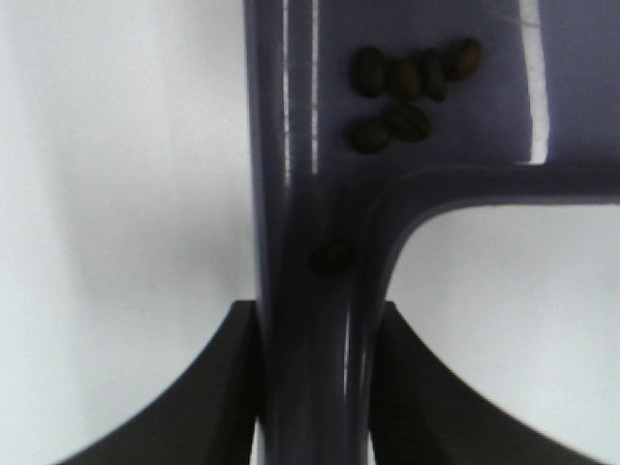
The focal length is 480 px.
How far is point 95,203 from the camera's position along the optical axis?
15.3cm

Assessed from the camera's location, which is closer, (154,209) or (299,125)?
(299,125)

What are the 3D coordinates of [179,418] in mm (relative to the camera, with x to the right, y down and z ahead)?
(-19, 31, 71)

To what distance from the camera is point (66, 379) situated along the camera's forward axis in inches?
6.71

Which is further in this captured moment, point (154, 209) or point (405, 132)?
point (154, 209)

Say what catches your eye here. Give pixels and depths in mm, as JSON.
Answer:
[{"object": "coffee beans", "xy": [408, 123], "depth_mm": 125}]

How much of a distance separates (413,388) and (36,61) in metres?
0.136

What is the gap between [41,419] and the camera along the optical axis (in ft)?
0.573

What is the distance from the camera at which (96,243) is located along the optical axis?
0.157m

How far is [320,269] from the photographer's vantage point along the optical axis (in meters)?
0.131

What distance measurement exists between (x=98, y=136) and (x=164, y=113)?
0.071 feet

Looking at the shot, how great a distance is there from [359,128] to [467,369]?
0.102m

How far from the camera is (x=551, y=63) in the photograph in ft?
0.426

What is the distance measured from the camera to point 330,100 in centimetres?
12.6

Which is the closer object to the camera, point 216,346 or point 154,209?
point 216,346

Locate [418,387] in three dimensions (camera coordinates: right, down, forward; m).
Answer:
(0.018, 0.029, 0.080)

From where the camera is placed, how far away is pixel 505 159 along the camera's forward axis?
13.4 cm
